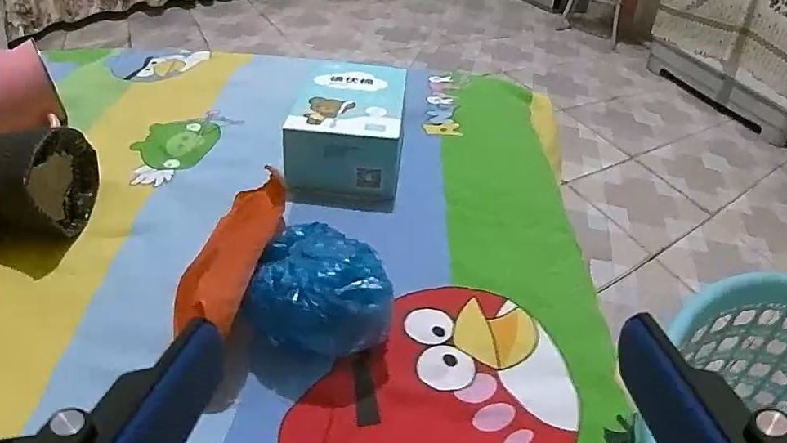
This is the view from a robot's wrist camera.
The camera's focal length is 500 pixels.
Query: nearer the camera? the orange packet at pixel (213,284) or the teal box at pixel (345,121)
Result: The orange packet, by the look of it.
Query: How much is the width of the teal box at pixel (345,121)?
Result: I'd estimate 2.8 in.
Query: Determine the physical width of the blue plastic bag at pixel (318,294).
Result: 2.3 in wide.
